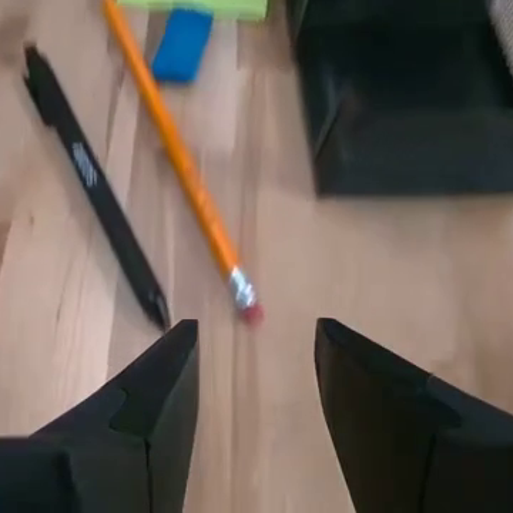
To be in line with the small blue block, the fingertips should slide 2.9 centimetres left.
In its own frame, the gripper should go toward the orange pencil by 2.8 centimetres left and 3.0 centimetres up.
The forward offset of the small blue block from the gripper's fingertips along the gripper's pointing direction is 13.3 centimetres.
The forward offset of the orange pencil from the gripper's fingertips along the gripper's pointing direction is 10.0 centimetres.
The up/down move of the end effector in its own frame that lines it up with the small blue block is 6.7 centimetres up.
